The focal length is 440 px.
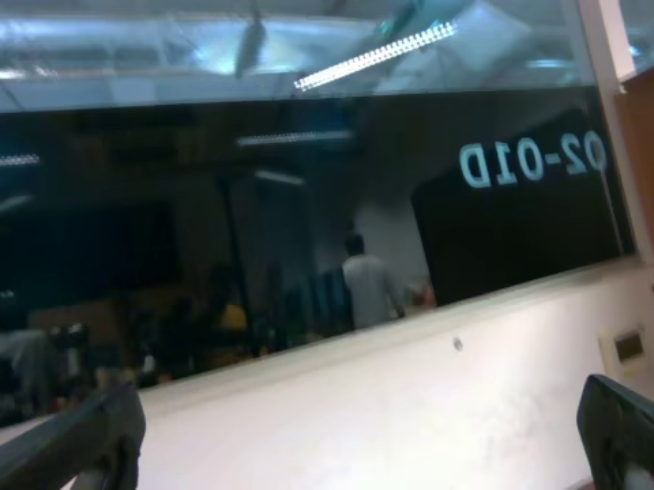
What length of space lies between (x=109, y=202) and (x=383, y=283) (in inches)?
17.72

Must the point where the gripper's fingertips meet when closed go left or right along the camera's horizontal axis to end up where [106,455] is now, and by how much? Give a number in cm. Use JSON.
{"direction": "left", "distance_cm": 4.8}

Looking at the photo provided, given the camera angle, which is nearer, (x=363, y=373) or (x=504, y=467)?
(x=363, y=373)

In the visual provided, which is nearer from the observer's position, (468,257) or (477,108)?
(468,257)

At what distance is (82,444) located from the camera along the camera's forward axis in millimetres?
79

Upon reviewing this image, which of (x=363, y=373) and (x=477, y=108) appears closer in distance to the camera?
(x=363, y=373)

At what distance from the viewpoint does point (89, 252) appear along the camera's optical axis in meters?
0.657

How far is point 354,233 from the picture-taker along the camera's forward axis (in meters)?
0.778

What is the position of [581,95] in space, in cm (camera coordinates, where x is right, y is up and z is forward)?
(59.8, 35.2, 98.9)

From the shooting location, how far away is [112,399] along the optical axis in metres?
0.088

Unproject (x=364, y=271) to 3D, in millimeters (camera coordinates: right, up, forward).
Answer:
(67, -46, 772)

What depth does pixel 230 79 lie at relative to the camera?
0.757 metres

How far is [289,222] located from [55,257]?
0.337 m

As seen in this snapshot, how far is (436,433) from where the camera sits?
74.0 cm

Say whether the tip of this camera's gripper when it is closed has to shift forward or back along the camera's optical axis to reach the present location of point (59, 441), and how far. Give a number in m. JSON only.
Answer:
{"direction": "back", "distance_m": 0.022}

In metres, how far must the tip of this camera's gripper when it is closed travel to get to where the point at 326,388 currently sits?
0.629

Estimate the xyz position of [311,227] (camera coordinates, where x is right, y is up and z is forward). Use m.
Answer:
(-0.025, 0.029, 0.757)

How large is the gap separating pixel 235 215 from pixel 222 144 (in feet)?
0.390

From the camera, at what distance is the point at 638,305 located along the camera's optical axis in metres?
0.916

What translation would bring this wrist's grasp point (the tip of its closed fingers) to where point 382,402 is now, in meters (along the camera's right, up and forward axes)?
(0.084, -0.224, 0.623)

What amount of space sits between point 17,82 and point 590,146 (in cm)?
109.8

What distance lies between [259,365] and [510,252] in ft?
1.752

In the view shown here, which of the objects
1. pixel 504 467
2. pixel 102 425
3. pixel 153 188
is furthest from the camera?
pixel 504 467

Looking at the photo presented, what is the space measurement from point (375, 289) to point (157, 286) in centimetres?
34.9

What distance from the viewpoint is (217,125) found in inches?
29.06

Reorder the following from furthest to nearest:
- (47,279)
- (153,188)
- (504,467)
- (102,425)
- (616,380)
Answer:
1. (616,380)
2. (504,467)
3. (153,188)
4. (47,279)
5. (102,425)

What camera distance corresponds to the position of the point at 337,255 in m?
0.763
